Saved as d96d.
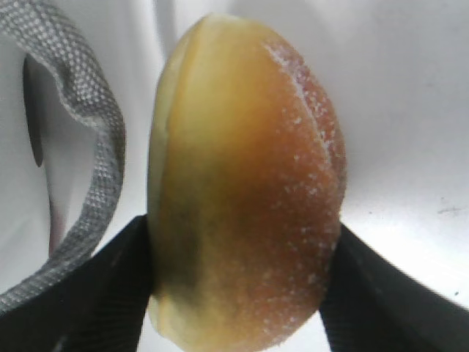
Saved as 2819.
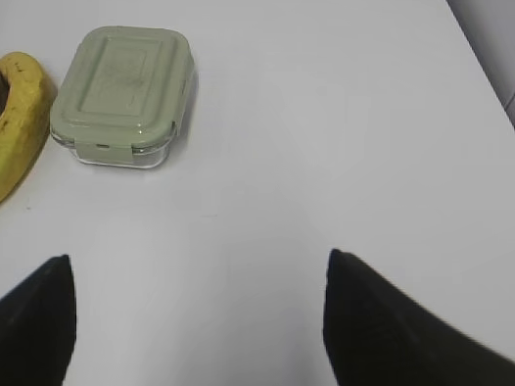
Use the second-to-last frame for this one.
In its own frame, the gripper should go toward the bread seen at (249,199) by 0.1 inches right and 1.2 inches up.
